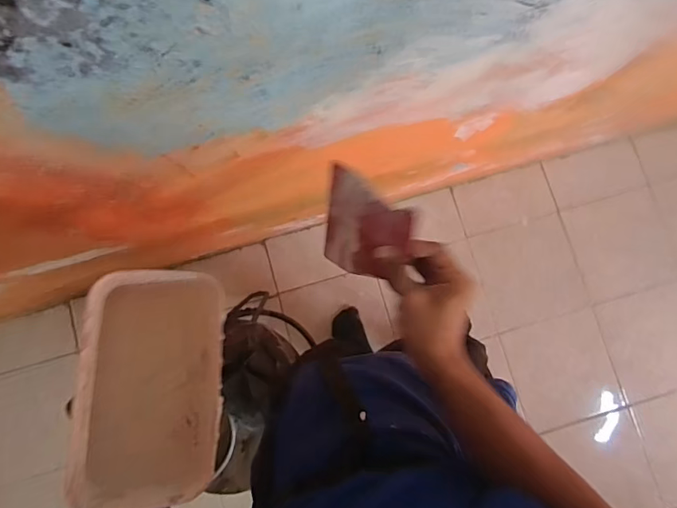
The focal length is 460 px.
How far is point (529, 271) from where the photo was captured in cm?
137.5

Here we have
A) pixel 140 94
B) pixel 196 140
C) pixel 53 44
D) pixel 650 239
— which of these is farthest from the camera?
pixel 650 239

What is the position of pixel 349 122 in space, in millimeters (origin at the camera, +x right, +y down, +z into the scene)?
(14, -152, 507)

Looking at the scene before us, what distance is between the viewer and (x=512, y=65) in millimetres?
469

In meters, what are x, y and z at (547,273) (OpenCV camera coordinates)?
(0.639, 0.053, 1.368)

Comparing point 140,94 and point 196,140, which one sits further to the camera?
point 196,140

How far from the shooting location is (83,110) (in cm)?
33.8

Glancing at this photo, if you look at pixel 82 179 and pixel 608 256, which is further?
pixel 608 256

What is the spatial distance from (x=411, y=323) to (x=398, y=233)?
82 mm

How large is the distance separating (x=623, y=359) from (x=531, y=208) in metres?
0.527

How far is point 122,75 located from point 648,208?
5.012 ft

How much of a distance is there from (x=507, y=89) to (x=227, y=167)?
1.201 ft

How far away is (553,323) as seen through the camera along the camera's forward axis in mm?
1365

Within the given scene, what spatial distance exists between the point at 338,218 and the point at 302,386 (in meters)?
0.238

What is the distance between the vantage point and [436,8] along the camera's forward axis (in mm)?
313

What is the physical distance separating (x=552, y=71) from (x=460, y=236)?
0.891m

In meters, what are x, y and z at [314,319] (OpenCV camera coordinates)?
(-0.065, 0.185, 1.382)

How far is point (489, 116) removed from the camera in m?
0.666

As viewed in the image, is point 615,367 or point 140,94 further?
point 615,367

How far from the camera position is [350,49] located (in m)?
0.344

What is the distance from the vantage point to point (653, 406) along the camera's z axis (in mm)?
1367

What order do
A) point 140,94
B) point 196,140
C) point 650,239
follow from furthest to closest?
point 650,239, point 196,140, point 140,94

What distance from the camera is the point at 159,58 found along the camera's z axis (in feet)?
0.957
